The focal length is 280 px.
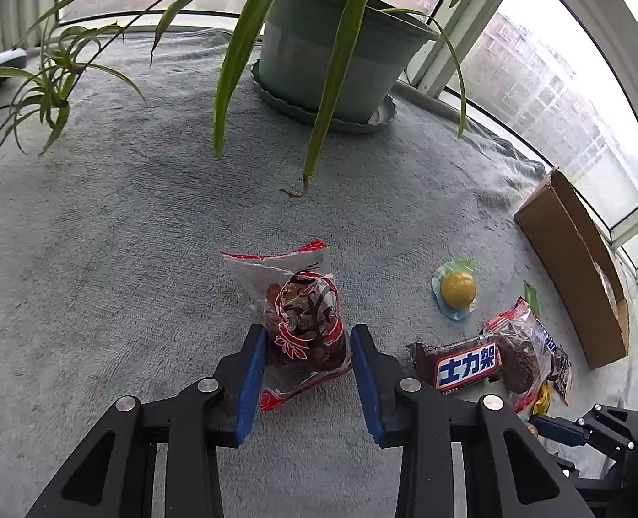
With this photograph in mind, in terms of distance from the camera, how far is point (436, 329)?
0.531 feet

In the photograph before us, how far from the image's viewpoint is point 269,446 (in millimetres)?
104

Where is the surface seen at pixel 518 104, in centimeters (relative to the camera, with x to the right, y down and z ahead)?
(35.2, -27.0, 34.4)

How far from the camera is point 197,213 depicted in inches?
5.79

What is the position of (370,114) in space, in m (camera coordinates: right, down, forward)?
(0.047, -0.130, 0.227)

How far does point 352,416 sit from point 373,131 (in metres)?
0.227

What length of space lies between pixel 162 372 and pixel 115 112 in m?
0.207

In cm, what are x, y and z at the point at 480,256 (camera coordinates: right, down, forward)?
(13.7, -0.2, 21.2)

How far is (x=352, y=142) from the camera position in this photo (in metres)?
0.223

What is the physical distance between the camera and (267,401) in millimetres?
96

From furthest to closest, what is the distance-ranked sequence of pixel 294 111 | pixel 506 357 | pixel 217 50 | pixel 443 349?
1. pixel 217 50
2. pixel 294 111
3. pixel 506 357
4. pixel 443 349

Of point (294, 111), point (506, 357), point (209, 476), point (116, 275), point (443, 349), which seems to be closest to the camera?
point (209, 476)

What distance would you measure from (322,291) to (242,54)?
11.1cm

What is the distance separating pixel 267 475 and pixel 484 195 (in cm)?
29.5

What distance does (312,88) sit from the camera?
0.619ft

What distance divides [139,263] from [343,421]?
12.9cm

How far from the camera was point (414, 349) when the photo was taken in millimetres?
139

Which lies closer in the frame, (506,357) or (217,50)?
(506,357)

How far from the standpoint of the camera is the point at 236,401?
69 mm

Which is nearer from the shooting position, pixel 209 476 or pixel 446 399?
pixel 209 476

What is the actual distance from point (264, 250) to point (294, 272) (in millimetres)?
43

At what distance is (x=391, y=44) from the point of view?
0.149m

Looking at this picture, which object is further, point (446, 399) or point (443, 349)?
point (443, 349)
